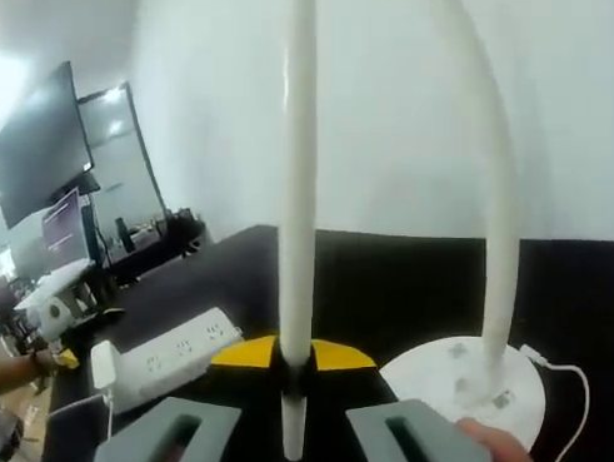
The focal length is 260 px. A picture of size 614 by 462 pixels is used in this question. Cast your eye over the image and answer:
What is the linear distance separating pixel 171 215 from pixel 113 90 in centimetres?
197.3

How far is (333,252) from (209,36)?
79.8 centimetres

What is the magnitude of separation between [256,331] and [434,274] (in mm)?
243

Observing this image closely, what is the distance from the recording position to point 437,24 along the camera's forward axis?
249 mm

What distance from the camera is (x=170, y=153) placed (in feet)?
5.028

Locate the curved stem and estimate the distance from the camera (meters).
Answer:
[494,203], 0.093 meters

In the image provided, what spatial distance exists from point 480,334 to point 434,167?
265 mm

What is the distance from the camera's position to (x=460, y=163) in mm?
333

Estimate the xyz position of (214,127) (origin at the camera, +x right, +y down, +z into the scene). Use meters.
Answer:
(-0.344, -0.387, 0.892)

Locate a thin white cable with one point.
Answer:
[587, 398]

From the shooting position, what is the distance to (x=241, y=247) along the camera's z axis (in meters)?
0.713

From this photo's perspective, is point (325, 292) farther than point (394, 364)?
Yes

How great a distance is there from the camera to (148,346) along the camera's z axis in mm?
281

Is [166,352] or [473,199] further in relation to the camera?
[473,199]

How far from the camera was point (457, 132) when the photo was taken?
0.316 m

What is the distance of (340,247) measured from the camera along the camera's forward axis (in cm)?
50.5

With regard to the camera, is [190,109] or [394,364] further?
[190,109]

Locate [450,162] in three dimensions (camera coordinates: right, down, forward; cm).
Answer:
(21.6, -10.0, 34.5)

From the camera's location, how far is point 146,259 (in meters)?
1.286
